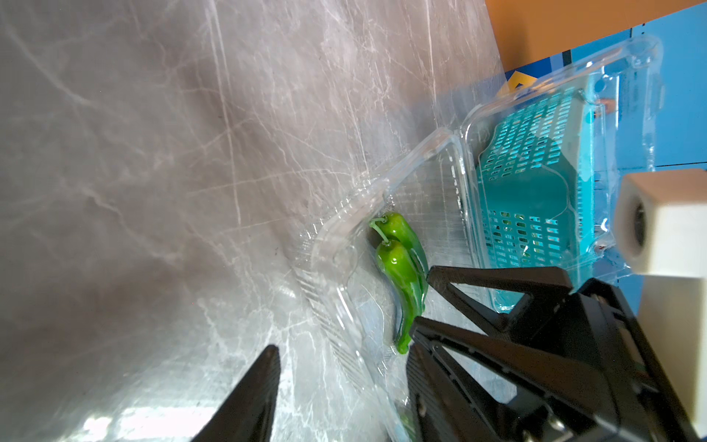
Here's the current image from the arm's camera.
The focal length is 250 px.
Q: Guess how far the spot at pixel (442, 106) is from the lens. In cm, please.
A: Somewhere near 26.7 cm.
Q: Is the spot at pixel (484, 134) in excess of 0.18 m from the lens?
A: yes
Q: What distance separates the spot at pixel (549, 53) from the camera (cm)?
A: It's 40.1 cm away.
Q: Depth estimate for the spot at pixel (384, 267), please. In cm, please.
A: 18.0 cm, roughly.
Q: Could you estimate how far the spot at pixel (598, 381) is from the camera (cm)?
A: 10.8 cm, roughly.
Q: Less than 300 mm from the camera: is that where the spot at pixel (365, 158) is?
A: yes
